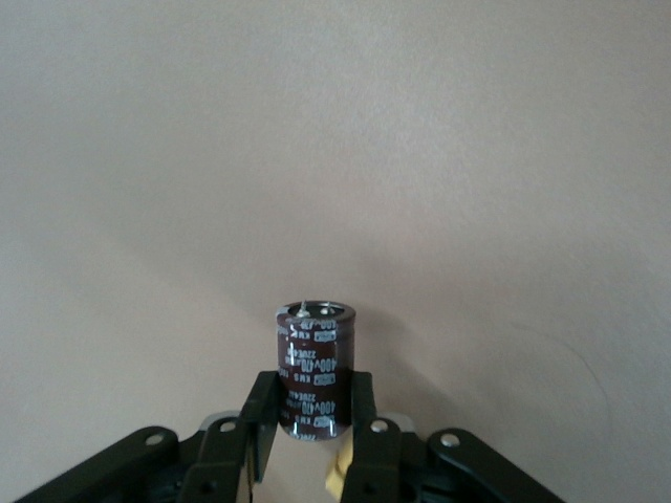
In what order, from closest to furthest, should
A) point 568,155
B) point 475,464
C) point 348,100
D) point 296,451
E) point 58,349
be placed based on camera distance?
point 475,464 → point 568,155 → point 348,100 → point 296,451 → point 58,349

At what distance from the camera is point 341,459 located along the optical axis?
20.0 cm

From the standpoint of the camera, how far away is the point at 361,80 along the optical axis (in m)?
0.193

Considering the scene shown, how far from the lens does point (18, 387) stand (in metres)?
0.286

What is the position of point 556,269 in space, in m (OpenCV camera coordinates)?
(0.094, 0.006, 0.176)

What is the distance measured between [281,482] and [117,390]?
12.1 centimetres

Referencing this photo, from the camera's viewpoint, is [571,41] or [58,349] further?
[58,349]

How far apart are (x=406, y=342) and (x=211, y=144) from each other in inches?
5.78

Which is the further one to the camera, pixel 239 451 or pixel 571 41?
pixel 571 41

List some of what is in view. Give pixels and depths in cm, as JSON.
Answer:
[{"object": "dark capacitor", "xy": [315, 368], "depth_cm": 14.4}]

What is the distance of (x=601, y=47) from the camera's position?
162 millimetres

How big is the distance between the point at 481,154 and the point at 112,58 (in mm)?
215

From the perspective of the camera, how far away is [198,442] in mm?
118

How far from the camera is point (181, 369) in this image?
0.793 feet

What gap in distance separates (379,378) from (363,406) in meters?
0.074

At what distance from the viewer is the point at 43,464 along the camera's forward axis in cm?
28.6

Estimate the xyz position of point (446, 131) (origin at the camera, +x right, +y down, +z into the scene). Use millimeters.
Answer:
(49, -56, 184)

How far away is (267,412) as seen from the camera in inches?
5.44
